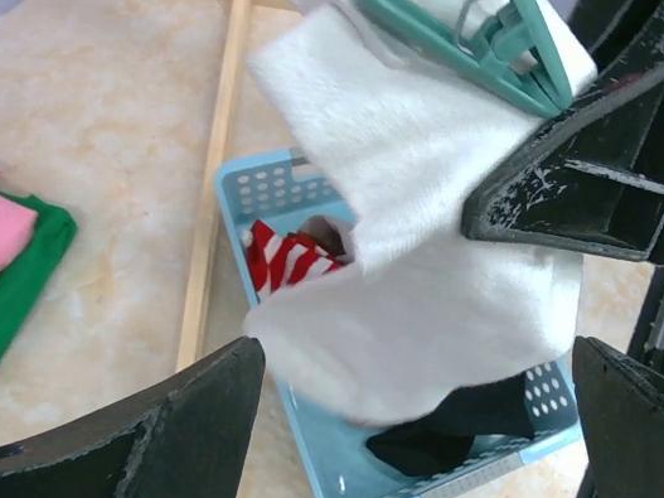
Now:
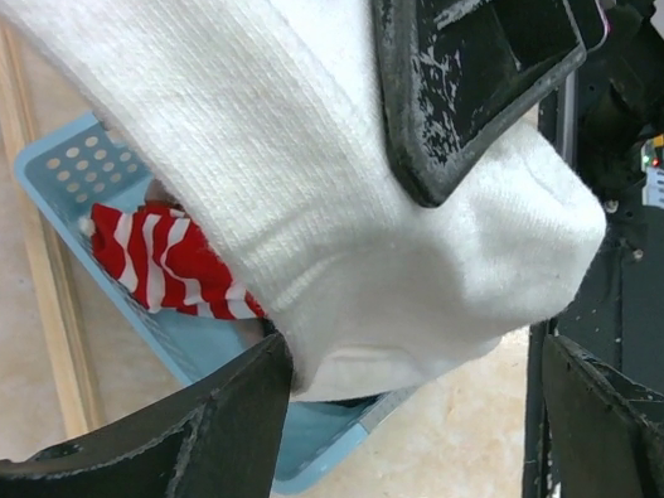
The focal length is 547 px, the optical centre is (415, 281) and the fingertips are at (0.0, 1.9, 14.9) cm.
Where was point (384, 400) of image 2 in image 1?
[448, 483]
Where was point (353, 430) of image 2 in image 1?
out of view
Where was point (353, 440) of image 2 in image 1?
out of view
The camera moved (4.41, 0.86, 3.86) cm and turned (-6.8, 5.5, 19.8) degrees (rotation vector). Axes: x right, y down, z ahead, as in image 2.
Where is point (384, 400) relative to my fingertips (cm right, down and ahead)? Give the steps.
In image 1: (448, 483)
Lens distortion: small
Corrected for the turn = (448, 483) rotated by (6.8, -5.5, -19.8) degrees = (449, 399)
Parallax in x = 449 − 384 = 65 px
Pixels from centre = 449 − 415 = 34 px
Depth = (focal length × move right − pixels from centre × move ahead) ÷ parallax = (547 × 4.41 − 34 × 3.86) ÷ 65 = (2412.27 − 131.24) ÷ 65 = 2281.03 ÷ 65 = 35.1 cm
Right of the camera = (x − centre x) × depth ÷ focal length = (384 − 415) × 35.1 ÷ 547 = -2.0 cm
Down from the camera = (y − centre y) × depth ÷ focal length = (400 − 281) × 35.1 ÷ 547 = 7.6 cm
Offset = (right, down, depth) − fingertips = (-2.0, 7.6, 35.1) − (0.0, 1.9, 14.9) = (-2.0, 5.7, 20.2) cm
Between the fingers? no
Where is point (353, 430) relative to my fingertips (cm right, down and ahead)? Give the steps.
In image 1: out of view, so can't triangulate
Depth ≈ 34.2 cm
Right of the camera = (x − centre x) × depth ÷ focal length = (353 − 415) × 34.2 ÷ 547 = -3.9 cm
Down from the camera = (y − centre y) × depth ÷ focal length = (430 − 281) × 34.2 ÷ 547 = 9.3 cm
Offset = (right, down, depth) − fingertips = (-3.9, 9.3, 34.2) − (0.0, 1.9, 14.9) = (-3.9, 7.4, 19.3) cm
Between the fingers? no
